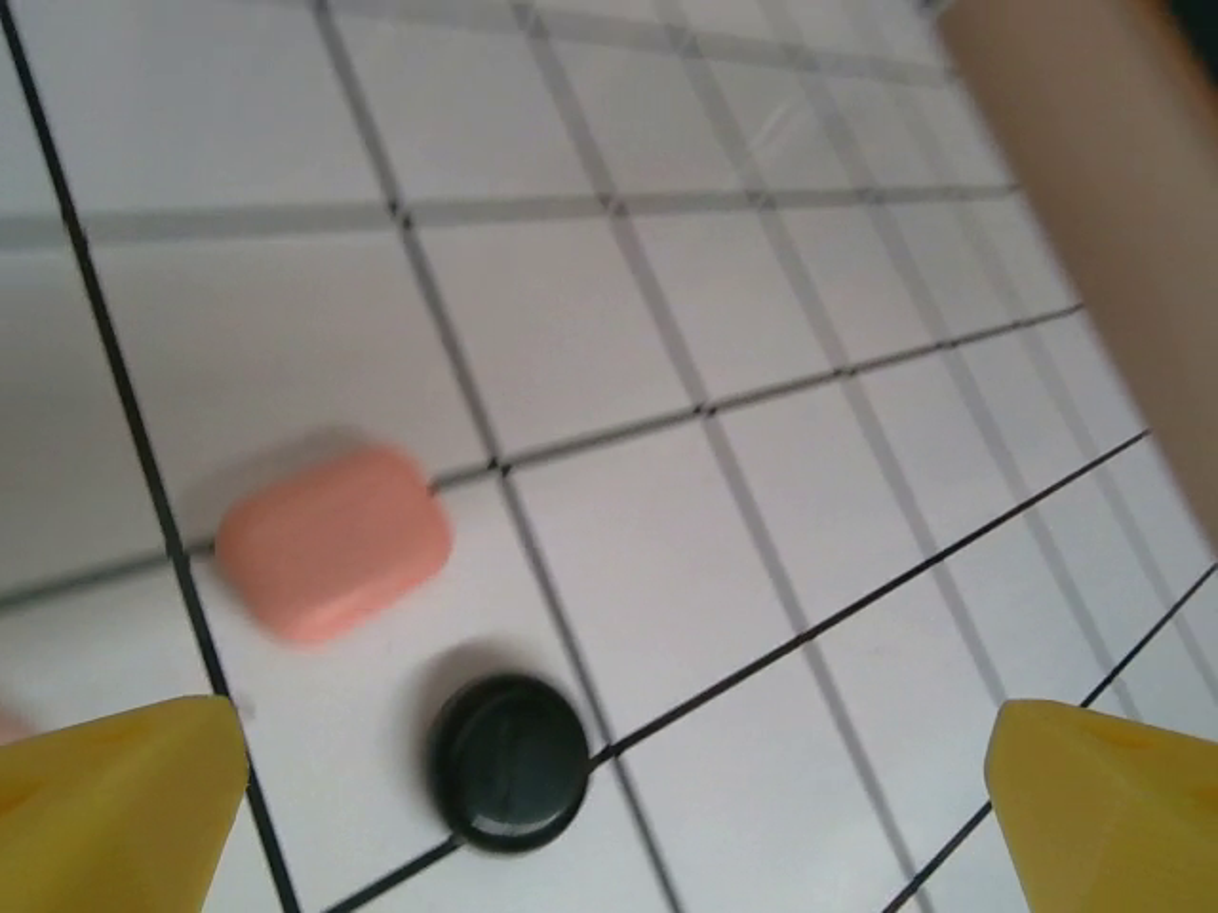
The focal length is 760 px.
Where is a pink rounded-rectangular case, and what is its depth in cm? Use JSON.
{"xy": [333, 541], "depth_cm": 20.1}
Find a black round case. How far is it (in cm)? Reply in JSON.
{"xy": [509, 763], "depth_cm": 20.7}
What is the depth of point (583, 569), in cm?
26.0
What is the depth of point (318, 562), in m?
0.198
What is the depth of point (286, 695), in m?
0.200
